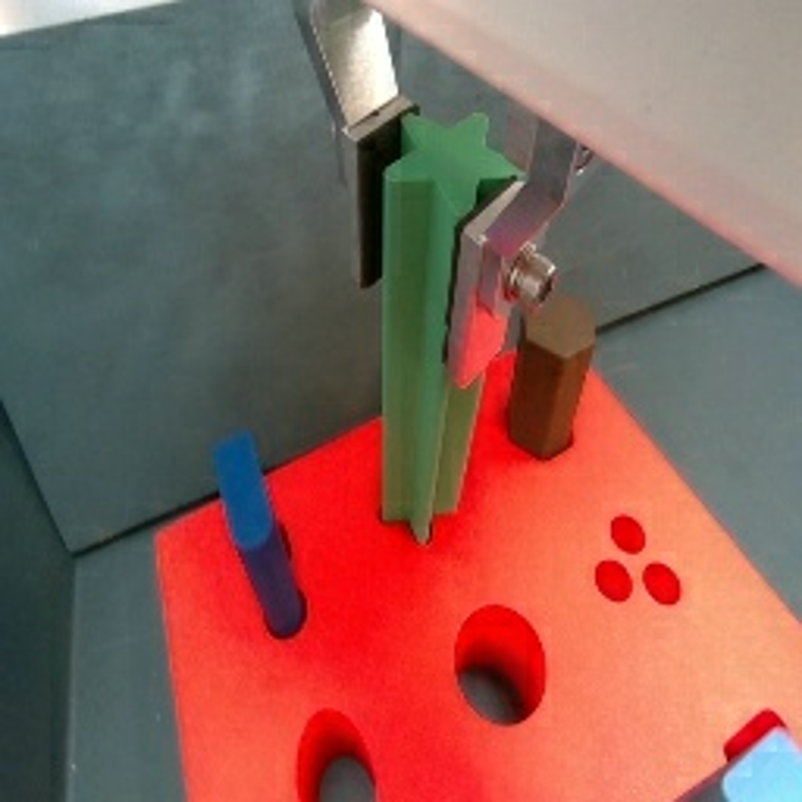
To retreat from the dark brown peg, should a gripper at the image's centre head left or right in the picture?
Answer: Left.
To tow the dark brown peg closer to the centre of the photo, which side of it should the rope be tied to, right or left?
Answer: Left.
